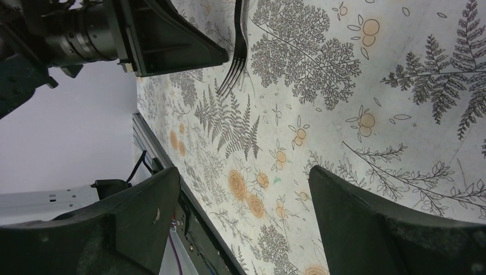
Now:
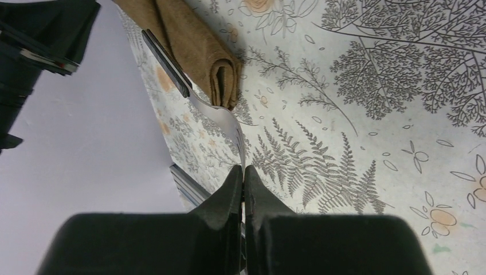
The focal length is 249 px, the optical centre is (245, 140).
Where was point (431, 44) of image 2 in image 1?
[292, 45]
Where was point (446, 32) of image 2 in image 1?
[298, 40]
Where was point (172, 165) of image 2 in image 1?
[135, 113]
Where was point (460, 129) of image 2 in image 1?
[295, 98]
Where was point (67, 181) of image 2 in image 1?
hidden
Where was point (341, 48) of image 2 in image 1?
[258, 37]
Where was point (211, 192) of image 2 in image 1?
[160, 139]
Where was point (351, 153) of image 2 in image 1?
[249, 110]
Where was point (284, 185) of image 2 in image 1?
[210, 133]
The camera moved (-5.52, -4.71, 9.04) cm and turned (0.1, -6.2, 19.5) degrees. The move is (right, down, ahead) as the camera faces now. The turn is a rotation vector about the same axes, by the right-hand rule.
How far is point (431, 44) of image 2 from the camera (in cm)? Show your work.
Same point in image 1: (292, 45)
Lens distortion: small
Corrected for the turn = (292, 45) rotated by (-0.1, 6.2, -19.5) degrees = (285, 29)
Parallax in x = 285 - 431 = -146 px
Pixels from centre = 285 - 245 = 40 px
Depth = (focal length * move right - pixels from centre * move ahead) / parallax = (249 * (-5.52) - 40 * 9.04) / (-146) = (-1374.48 - 361.6) / (-146) = -1736.08 / (-146) = 11.9 cm
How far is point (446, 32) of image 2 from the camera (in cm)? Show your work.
Same point in image 1: (298, 40)
Lens distortion: small
Corrected for the turn = (298, 40) rotated by (-0.1, 6.2, -19.5) degrees = (289, 22)
Parallax in x = 289 - 446 = -157 px
Pixels from centre = 289 - 245 = 44 px
Depth = (focal length * move right - pixels from centre * move ahead) / parallax = (249 * (-5.52) - 44 * 9.04) / (-157) = (-1374.48 - 397.76) / (-157) = -1772.24 / (-157) = 11.3 cm
